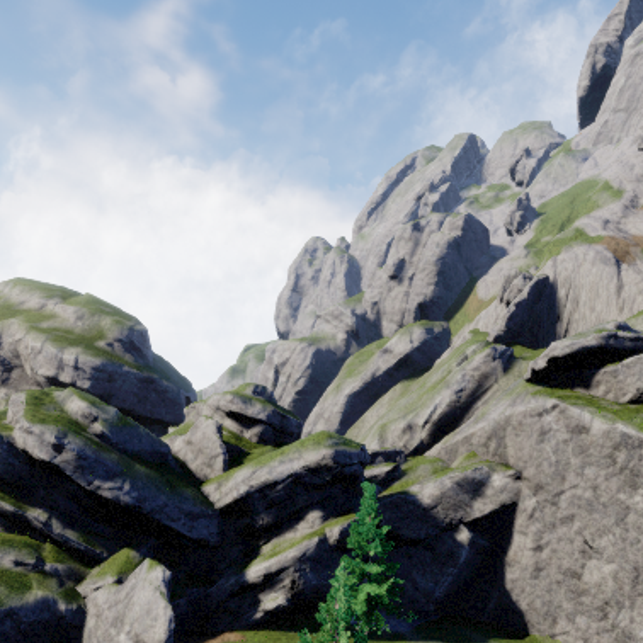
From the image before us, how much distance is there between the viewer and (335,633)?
18028 millimetres

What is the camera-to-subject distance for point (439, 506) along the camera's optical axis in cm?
4147

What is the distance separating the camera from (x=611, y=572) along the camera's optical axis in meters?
34.3

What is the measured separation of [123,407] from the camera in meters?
58.6

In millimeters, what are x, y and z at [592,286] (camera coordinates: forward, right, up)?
(66753, 32372, 3516)

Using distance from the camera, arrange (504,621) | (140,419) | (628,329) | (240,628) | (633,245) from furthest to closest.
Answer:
(633,245), (140,419), (628,329), (504,621), (240,628)

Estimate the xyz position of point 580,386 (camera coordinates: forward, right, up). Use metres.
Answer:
(44.14, 21.01, -5.66)

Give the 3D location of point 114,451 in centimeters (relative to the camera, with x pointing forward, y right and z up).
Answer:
(3541, -1388, -896)

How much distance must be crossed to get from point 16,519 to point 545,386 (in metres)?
41.1

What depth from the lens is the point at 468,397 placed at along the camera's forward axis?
56.6 m

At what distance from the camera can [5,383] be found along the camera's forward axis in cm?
5877

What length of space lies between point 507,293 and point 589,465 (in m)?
35.1

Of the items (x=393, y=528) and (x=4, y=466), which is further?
(x=393, y=528)

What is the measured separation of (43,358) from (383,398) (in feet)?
137

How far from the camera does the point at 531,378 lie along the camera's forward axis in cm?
4613

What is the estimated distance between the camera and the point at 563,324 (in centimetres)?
6721

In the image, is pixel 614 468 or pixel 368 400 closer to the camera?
pixel 614 468

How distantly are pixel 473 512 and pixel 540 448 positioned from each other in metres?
7.17

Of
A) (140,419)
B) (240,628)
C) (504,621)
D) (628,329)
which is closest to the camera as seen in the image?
(240,628)

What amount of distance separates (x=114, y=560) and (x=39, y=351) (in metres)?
32.0

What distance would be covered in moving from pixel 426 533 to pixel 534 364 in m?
16.5

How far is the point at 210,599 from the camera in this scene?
35.3 m

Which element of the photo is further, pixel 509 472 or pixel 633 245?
pixel 633 245
